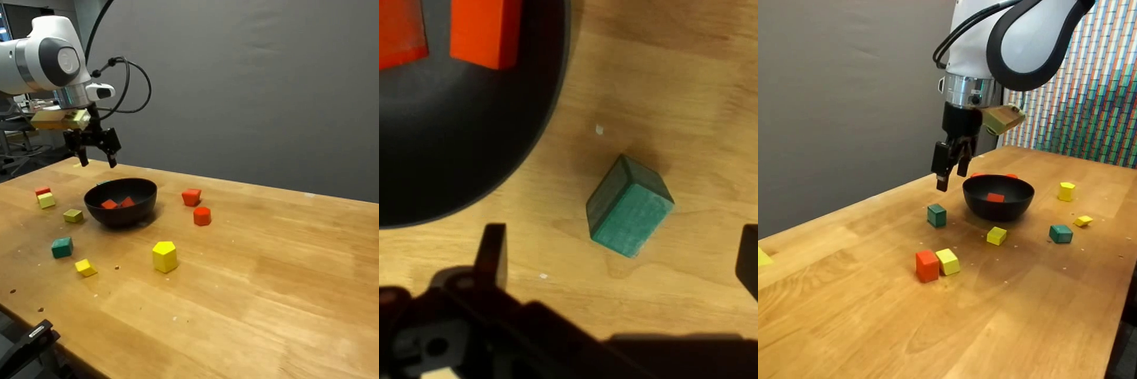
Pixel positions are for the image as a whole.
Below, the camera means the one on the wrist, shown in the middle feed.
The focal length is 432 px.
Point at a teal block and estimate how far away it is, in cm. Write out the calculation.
Pixel: (633, 219)
Edge pixels: (601, 245), (653, 171)
Size in pixels = sqrt((653 - 601)^2 + (245 - 171)^2) = 90 px
True size ≈ 5.0 cm
Depth = focal length * true size / size in pixels = 432 * 5.0 / 90 = 24.0 cm
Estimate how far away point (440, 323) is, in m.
0.110
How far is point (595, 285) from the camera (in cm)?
29.1
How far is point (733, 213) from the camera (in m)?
0.264
